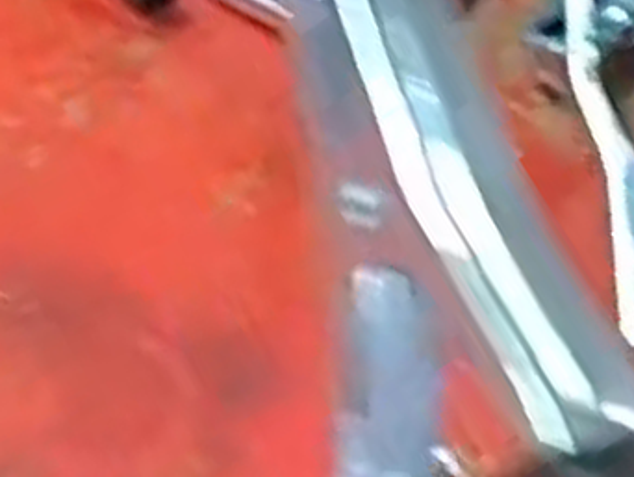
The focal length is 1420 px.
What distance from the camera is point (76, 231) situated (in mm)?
422

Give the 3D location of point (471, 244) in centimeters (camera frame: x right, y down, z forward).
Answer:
(2.1, 0.1, 18.9)

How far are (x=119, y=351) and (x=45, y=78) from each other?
11.2 cm

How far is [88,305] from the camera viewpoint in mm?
407

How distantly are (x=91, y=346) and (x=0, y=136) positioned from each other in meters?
0.087

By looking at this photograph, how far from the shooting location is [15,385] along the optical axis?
395mm

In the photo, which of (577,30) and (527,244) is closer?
(527,244)

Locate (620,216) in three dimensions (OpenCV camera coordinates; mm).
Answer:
(88, -7, 412)

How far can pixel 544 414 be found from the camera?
0.173 m

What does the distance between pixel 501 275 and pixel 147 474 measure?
0.211 meters

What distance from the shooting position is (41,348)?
1.316 ft

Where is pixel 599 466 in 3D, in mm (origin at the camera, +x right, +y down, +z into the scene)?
(34, 27, 172)

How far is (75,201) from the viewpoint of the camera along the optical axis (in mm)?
429

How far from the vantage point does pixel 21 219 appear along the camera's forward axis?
0.425 metres

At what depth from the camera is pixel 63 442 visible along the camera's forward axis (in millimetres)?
385

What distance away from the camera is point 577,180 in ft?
1.487

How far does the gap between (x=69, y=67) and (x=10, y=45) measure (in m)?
0.023

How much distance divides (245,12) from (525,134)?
0.343 ft

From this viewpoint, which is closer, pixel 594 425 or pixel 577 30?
pixel 594 425

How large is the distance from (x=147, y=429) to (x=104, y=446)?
12 mm
